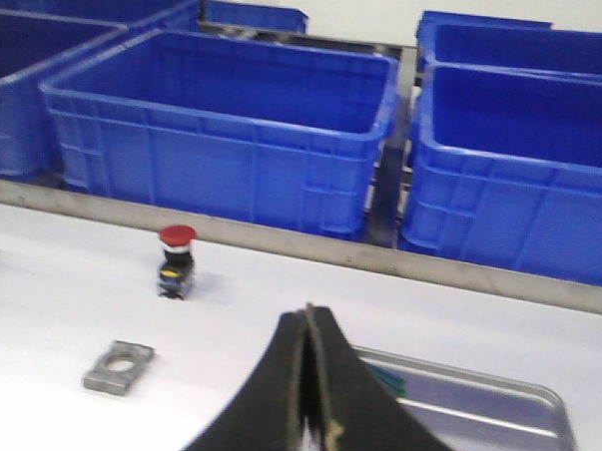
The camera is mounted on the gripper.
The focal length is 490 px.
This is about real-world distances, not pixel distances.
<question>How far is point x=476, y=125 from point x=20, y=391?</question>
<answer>Roughly 72.8 cm.</answer>
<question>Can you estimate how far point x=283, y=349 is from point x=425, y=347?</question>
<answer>Roughly 44.7 cm.</answer>
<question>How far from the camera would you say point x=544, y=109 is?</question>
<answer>Roughly 77.9 cm.</answer>
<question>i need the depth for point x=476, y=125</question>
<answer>Roughly 81.8 cm.</answer>
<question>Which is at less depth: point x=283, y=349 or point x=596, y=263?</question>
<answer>Point x=283, y=349.</answer>
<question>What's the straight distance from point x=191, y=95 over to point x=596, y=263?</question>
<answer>Roughly 68.4 cm.</answer>
